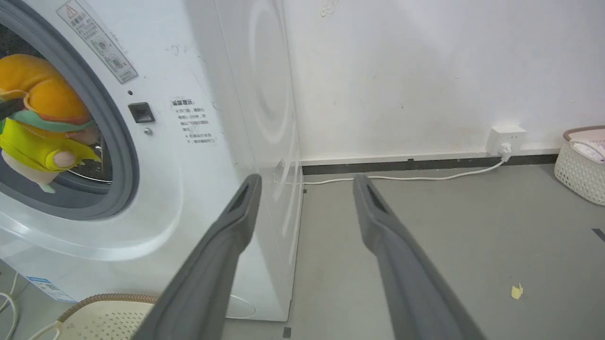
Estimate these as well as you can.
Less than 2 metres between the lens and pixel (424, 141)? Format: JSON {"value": true}
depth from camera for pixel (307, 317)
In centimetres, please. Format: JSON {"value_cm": 52.4}
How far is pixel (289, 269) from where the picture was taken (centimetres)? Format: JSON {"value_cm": 52.2}
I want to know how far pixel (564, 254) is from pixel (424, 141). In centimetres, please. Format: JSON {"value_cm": 47.4}
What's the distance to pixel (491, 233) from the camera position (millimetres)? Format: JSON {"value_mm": 628}
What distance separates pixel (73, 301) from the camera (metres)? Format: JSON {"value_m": 0.559}
